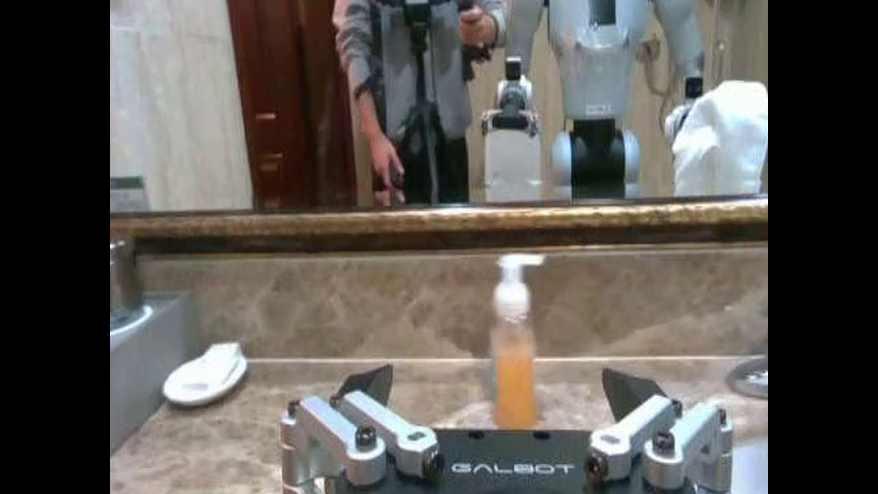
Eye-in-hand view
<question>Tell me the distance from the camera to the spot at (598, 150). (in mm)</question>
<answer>996</answer>
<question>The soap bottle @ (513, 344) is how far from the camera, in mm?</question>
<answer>415</answer>
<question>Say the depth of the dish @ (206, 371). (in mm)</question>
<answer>517</answer>
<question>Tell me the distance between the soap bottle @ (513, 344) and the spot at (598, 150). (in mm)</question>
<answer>697</answer>
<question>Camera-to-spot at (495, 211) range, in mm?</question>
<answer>493</answer>
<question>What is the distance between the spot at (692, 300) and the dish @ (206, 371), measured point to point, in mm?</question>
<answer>550</answer>
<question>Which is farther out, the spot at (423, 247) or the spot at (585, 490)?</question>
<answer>spot at (423, 247)</answer>
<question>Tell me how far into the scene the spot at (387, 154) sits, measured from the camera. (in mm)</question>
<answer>1116</answer>
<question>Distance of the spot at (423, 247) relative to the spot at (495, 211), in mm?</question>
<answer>90</answer>
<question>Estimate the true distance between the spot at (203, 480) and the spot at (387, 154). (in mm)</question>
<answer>780</answer>
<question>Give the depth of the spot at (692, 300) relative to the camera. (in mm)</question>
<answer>474</answer>
